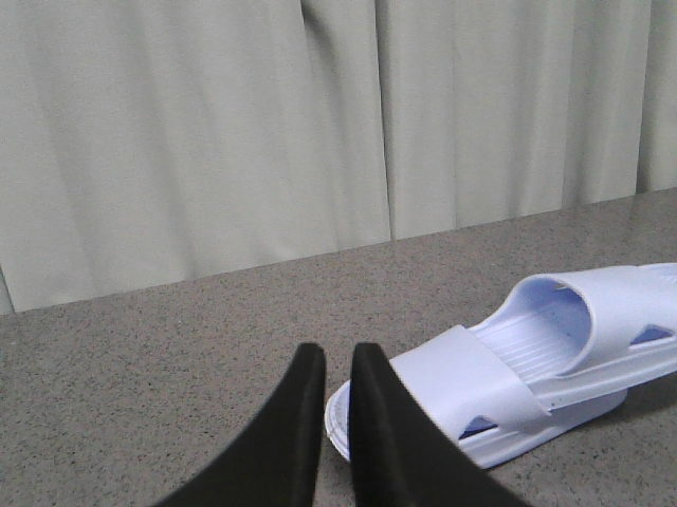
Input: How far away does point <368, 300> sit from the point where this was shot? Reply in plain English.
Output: Point <368, 300> is at a depth of 546 mm.
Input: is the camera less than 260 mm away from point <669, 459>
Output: no
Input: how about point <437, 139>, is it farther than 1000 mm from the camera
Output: no
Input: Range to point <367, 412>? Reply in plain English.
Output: As far as I can tell, point <367, 412> is 86 mm from the camera.
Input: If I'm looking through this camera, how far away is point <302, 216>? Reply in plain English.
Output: Point <302, 216> sits 619 mm from the camera.
